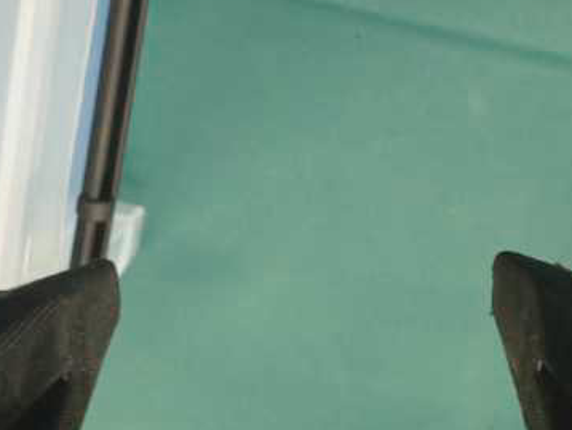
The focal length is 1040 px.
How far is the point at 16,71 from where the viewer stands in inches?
7.95

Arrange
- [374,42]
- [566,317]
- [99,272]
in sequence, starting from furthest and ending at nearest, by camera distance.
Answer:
1. [374,42]
2. [99,272]
3. [566,317]

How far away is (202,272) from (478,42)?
0.13m

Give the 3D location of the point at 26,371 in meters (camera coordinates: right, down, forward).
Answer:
(-0.031, 0.018, 0.122)

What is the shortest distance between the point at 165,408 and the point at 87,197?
151 mm

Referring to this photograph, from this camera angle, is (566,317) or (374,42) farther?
(374,42)

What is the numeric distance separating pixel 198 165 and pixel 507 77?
0.371 ft

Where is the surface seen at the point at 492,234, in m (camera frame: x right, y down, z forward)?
(0.074, 0.007, 0.369)

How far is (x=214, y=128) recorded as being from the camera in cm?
37.3

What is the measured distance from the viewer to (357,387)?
1.285ft

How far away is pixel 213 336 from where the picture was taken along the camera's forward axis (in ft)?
1.29

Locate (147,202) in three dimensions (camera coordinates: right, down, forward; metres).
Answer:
(-0.051, -0.005, 0.384)

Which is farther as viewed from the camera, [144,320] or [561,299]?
[144,320]

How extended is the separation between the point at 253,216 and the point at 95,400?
10.0 cm

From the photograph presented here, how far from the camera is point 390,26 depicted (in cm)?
35.5

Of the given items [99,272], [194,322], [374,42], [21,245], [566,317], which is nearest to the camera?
[566,317]

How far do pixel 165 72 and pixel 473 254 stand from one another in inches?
5.02

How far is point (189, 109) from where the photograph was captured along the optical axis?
1.222ft

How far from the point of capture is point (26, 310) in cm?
12.4

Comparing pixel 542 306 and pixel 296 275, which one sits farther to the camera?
pixel 296 275

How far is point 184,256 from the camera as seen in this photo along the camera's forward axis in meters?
0.39

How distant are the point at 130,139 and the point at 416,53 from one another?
10.7cm

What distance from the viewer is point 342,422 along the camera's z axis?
15.60 inches
